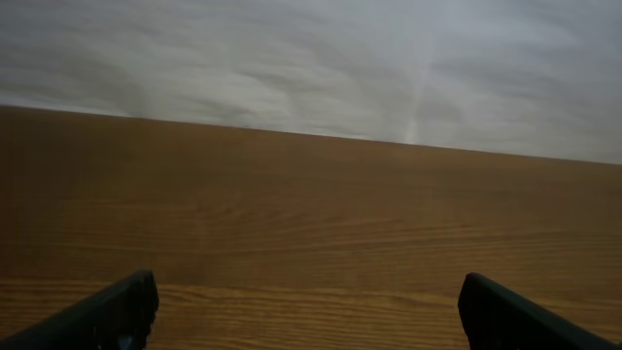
Query: Work out how far point (431, 84) is from point (525, 131).
[1] 9.8 in
[2] 71.0 in
[3] 19.0 in
[4] 36.7 in
Result: 1
Query: Work out how far point (348, 268) is from point (218, 180).
[1] 14.7 in
[2] 9.1 in
Result: 2
Query: Work out how far point (362, 74) is from point (542, 155).
[1] 37.4 in
[2] 4.3 in
[3] 18.1 in
[4] 8.8 in
Result: 3
Query: What's the z-distance of point (190, 175) from the camera?
[1] 18.3 in
[2] 31.8 in
Result: 1
Query: How far away from the viewer does point (525, 131) sit?
[1] 18.2 in
[2] 26.3 in
Result: 2
